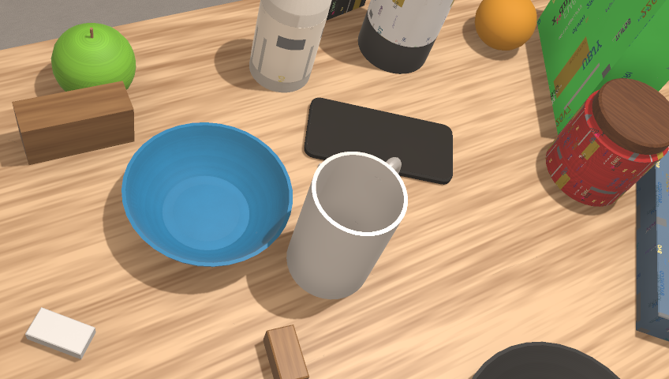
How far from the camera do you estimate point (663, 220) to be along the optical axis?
25.89 inches

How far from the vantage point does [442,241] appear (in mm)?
633

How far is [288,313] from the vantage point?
564 millimetres

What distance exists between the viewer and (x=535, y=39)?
80.9cm

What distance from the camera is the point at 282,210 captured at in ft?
1.90

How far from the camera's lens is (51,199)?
571 mm

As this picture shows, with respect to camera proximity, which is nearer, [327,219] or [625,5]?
[327,219]

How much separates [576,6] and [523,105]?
113 mm

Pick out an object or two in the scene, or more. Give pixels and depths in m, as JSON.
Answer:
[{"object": "block", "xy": [61, 333], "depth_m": 0.505}, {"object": "mug", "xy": [355, 206], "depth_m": 0.581}]

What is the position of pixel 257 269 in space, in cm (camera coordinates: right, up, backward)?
(-6.3, -6.5, -57.8)

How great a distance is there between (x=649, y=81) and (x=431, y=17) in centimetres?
21.3

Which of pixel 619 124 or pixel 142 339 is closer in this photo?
pixel 142 339

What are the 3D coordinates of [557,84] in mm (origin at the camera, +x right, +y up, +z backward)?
(236, 112, -752)

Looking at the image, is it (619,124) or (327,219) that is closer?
(327,219)

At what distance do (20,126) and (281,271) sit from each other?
232 millimetres

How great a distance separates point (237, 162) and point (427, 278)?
0.628 ft

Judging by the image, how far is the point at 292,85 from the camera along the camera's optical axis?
2.227ft

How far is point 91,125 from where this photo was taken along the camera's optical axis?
0.57 metres
